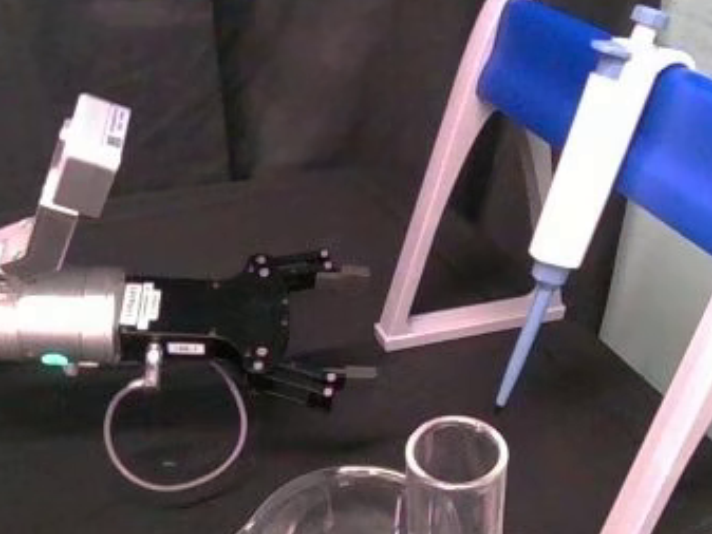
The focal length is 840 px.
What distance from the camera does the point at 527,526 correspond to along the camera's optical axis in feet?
1.671

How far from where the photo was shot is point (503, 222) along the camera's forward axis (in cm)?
103.6

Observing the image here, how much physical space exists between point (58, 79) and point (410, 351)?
0.444 m

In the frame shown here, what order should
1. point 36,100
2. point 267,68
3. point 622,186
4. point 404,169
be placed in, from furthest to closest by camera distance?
point 404,169 → point 267,68 → point 36,100 → point 622,186

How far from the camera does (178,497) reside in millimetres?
516

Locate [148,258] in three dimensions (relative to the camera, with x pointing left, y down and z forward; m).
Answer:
(0.194, -0.007, 0.792)

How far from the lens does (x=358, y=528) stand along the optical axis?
385mm

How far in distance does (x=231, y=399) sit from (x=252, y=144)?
407mm

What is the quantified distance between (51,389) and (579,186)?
40.1 centimetres

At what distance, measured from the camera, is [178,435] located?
0.563 m

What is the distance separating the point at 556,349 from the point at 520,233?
0.387m

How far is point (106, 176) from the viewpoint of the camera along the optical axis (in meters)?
0.380

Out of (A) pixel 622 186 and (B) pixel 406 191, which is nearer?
(A) pixel 622 186

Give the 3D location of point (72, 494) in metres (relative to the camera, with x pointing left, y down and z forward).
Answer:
(0.176, 0.142, 0.517)

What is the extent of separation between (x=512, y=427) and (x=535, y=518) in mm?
87

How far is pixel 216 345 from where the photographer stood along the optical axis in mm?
484

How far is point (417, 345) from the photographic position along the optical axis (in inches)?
26.34

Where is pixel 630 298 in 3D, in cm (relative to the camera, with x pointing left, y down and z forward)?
(-36.8, 4.3, 109.8)

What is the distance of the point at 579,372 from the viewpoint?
0.643 m

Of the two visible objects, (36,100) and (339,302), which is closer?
(339,302)

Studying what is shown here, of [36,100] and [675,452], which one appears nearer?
[675,452]

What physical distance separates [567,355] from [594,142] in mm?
282

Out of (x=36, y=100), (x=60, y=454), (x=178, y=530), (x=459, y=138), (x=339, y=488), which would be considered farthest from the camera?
(x=36, y=100)
